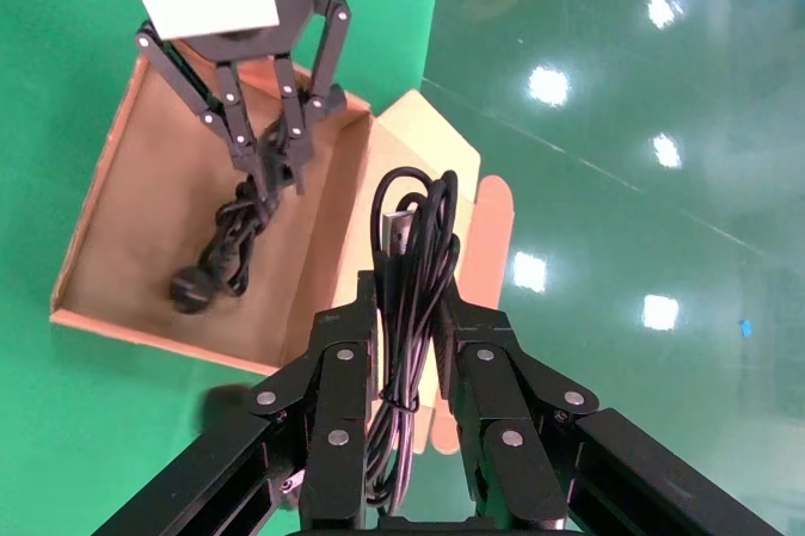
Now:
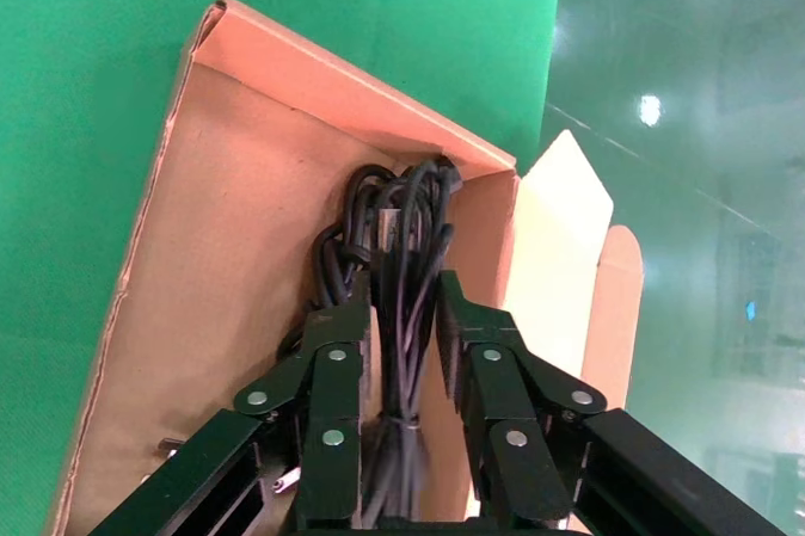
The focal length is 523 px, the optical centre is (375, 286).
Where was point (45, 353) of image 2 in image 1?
[71, 194]
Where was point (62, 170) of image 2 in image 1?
[86, 97]
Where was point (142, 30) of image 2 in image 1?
[135, 26]
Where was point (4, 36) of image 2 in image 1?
[59, 26]
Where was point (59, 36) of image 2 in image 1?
[88, 27]
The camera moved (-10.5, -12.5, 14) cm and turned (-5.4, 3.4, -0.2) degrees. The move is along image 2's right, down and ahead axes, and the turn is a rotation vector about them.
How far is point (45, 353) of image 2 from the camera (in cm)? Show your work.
In image 1: (71, 194)
Lens distortion: small
Without the rotation = (71, 194) rotated by (5.4, -3.4, 0.2) degrees = (21, 136)
Disparity in y = 136 - 353 = -217 px
Pixels from centre = 136 - 286 = -150 px
Depth = (focal length * move down - pixels from centre * move ahead) / disparity = (523 * (-12.5) - (-150) * 14) / (-217) = (-6537.5 - (-2100)) / (-217) = -4437.5 / (-217) = 20.4 cm
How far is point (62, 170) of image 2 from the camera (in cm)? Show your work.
In image 1: (86, 97)
Lens distortion: small
Without the rotation = (86, 97) rotated by (5.4, -3.4, 0.2) degrees = (32, 30)
Disparity in y = 30 - 170 = -140 px
Pixels from centre = 30 - 286 = -256 px
Depth = (focal length * move down - pixels from centre * move ahead) / disparity = (523 * (-12.5) - (-256) * 14) / (-140) = (-6537.5 - (-3584)) / (-140) = -2953.5 / (-140) = 21.1 cm
